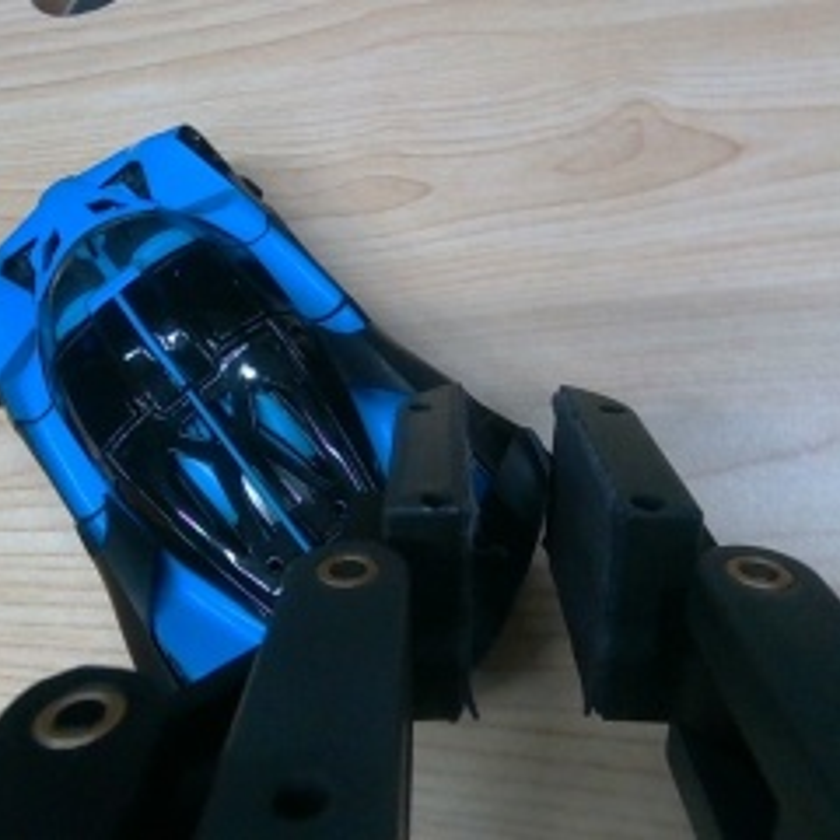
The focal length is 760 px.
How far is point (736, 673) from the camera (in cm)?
6.3
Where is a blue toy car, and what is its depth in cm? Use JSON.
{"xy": [201, 383], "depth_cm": 10.8}
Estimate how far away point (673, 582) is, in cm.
7.6
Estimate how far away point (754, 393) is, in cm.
13.6
